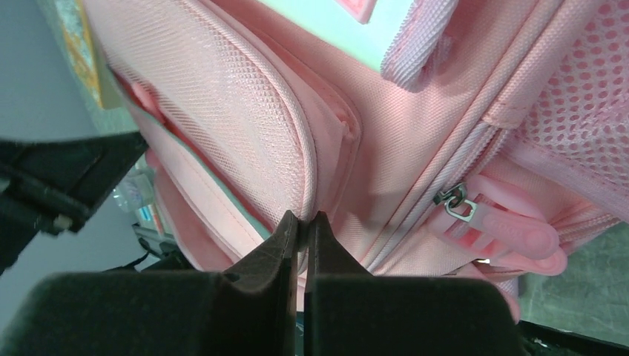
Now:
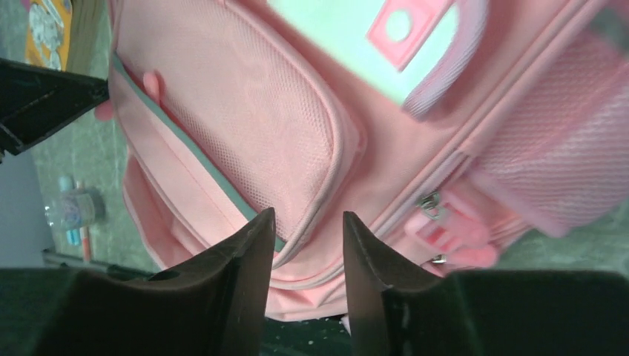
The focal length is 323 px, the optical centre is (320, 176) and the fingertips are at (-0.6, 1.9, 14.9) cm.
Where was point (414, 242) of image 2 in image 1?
[443, 243]
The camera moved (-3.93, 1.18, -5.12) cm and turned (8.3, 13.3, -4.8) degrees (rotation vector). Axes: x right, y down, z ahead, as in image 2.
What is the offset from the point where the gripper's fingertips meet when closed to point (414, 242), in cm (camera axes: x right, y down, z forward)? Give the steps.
Match in image 1: (443, 243)
Lens distortion: small
Corrected for the turn = (443, 243) rotated by (-8.3, -13.3, 4.8) degrees = (358, 295)
Parallax in x = 358 − 414 = -56 px
Pixels from centre = 358 − 320 = 38 px
Depth = (focal length × move right − pixels from centre × move ahead) ÷ parallax = (323 × (-3.93) − 38 × (-5.12)) ÷ (-56) = (-1269.39 − (-194.56)) ÷ (-56) = -1074.83 ÷ (-56) = 19.2 cm
Right of the camera = (x − centre x) × depth ÷ focal length = (414 − 320) × 19.2 ÷ 323 = 5.6 cm
Down from the camera = (y − centre y) × depth ÷ focal length = (242 − 176) × 19.2 ÷ 323 = 3.9 cm
From the fingertips = (right, down, depth) − fingertips = (5.6, 3.9, 19.2) − (-0.6, 1.9, 14.9) = (6.2, 2.0, 4.3) cm
Between the fingers? no
